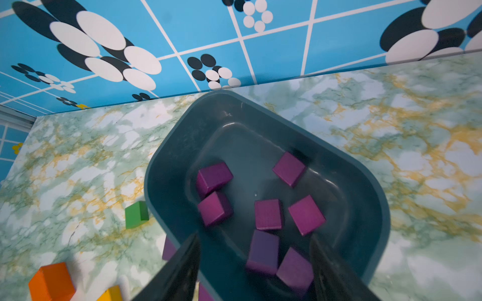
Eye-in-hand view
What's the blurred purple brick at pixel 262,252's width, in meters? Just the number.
0.030
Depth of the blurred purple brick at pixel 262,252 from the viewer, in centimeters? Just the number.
17.7
